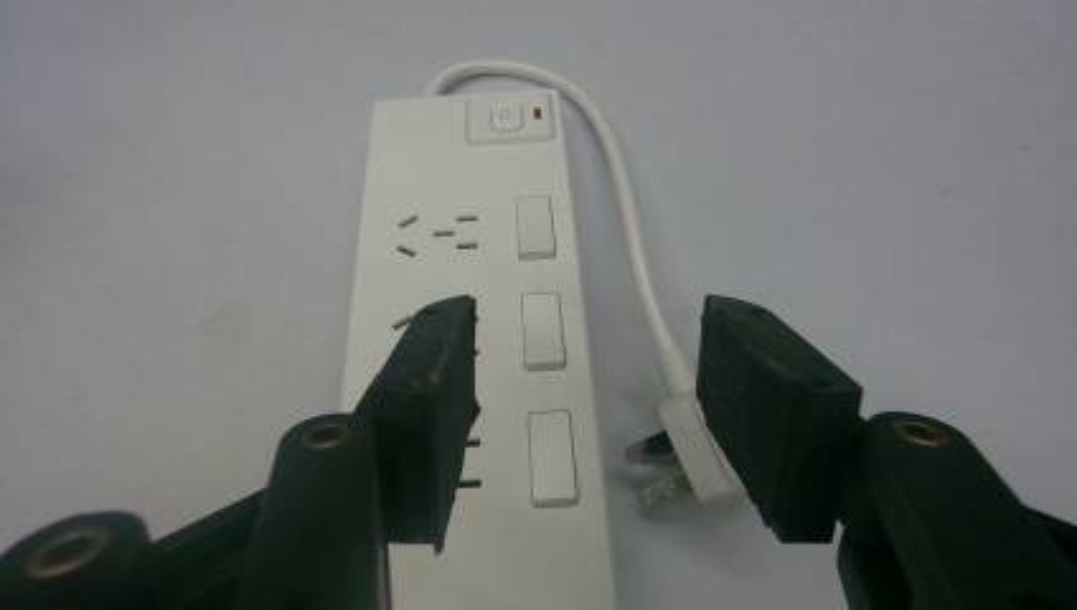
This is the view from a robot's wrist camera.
In this picture, how far from the camera is the switch located at (555, 491) in inches? Roughly 6.6 in from the viewpoint.
Can I get the width of the switch located at (555, 491) in inches? Something like 0.5 in.
Give me the longest visible dimension of the switch located at (555, 491). I need it in inches. 1.1 in, roughly.
